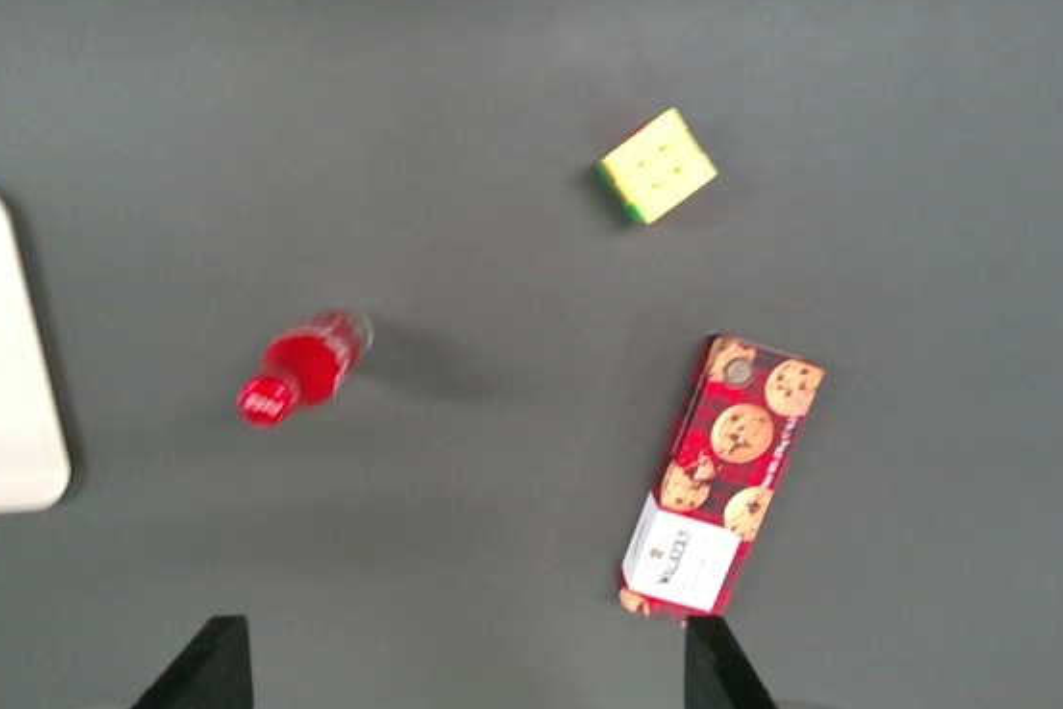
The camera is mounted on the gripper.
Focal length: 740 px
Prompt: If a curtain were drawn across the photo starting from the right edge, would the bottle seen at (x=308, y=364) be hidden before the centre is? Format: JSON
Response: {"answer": "no"}

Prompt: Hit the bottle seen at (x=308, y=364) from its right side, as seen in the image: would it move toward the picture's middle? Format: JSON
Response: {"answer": "no"}

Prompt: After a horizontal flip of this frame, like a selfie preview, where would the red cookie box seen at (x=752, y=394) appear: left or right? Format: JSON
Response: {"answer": "left"}

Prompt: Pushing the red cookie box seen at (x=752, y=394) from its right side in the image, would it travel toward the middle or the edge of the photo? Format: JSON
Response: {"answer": "the middle"}

